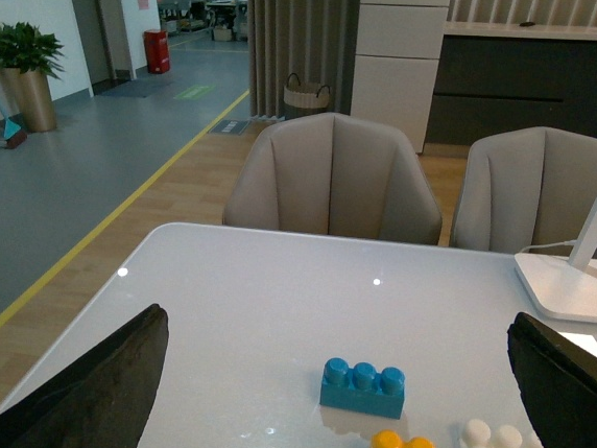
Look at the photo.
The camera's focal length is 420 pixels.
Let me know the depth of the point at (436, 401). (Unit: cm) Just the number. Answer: 50.0
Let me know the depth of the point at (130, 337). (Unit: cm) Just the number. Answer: 8.3
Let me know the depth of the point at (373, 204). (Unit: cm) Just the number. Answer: 90.9
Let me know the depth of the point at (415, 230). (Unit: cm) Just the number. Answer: 90.7
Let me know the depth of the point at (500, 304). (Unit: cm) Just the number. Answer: 67.9
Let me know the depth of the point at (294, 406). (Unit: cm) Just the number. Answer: 49.3
